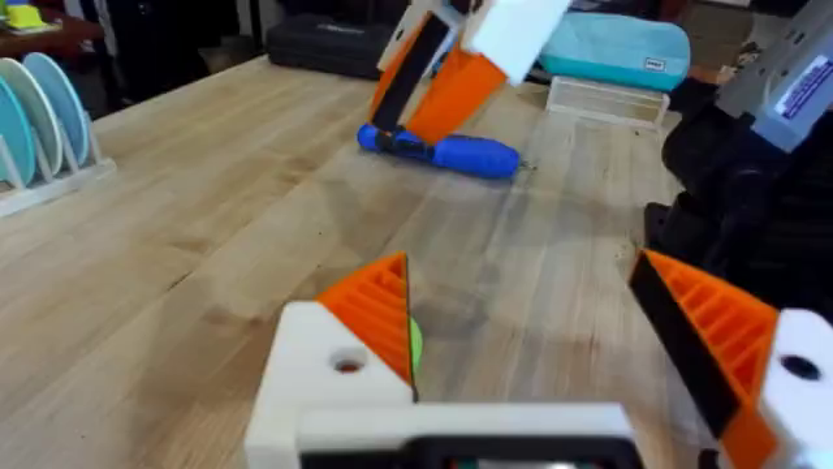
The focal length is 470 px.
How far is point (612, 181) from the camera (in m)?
0.620
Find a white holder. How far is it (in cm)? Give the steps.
Position in the image: (612, 103)
Opposite edges: (550, 93), (665, 112)
Span in the image = √((665 − 550)² + (112 − 93)²) = 117 px
Physical span ≈ 18.7 cm
Depth = focal length × physical span ÷ span in the image = 470 × 18.7 ÷ 117 = 75.1 cm
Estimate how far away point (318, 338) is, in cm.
16.7
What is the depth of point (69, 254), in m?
0.413
